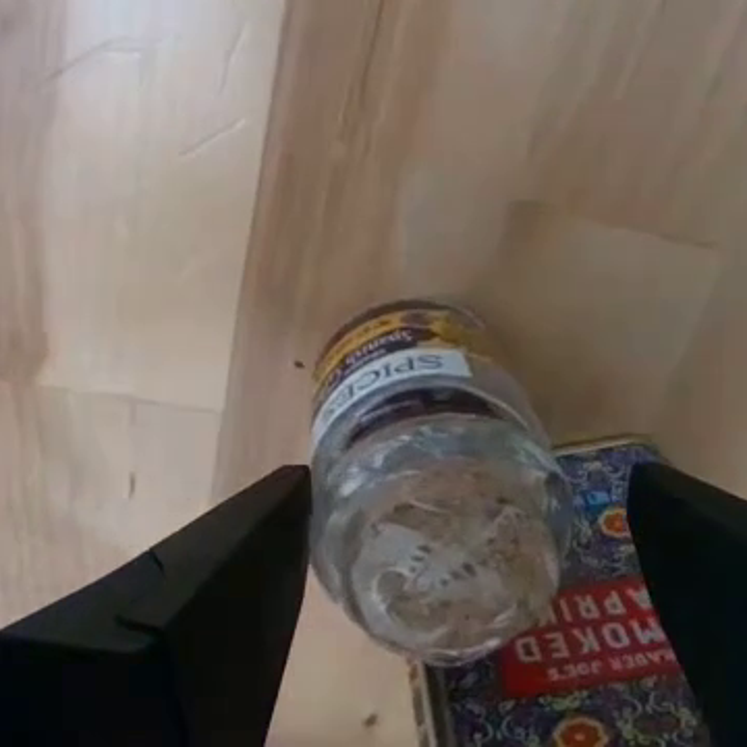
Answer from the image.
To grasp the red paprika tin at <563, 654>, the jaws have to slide right.
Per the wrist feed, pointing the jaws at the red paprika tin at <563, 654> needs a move down.
